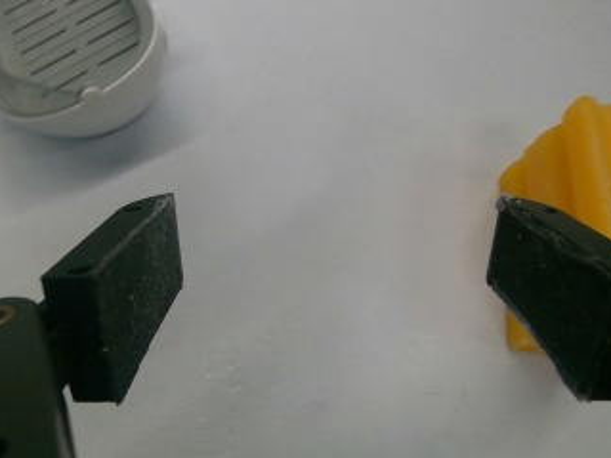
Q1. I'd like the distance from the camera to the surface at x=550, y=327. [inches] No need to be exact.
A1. Depth: 3 in.

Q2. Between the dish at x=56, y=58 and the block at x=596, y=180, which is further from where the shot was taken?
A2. I think the dish.

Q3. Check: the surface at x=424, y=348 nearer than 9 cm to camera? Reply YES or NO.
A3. NO

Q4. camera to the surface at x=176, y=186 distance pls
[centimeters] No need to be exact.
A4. Around 22 cm.

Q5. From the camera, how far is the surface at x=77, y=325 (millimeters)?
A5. Approximately 72 mm.

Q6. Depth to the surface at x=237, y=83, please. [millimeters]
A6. 257 mm or so.

